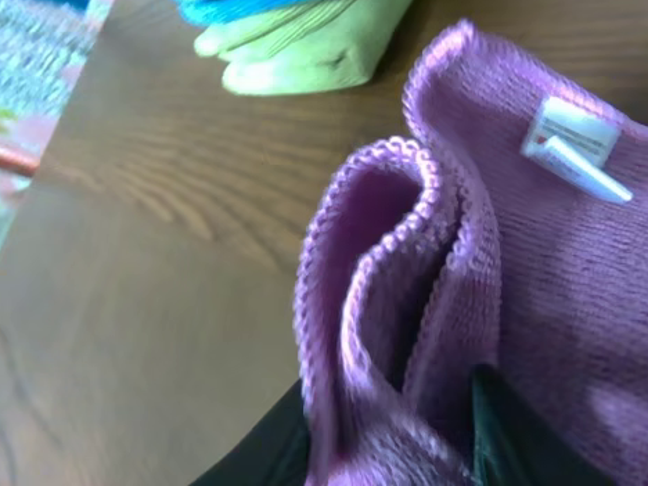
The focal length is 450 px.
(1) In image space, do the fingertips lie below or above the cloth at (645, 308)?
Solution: Below.
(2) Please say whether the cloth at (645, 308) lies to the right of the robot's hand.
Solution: Yes.
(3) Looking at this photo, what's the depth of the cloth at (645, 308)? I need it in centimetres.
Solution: 12.0
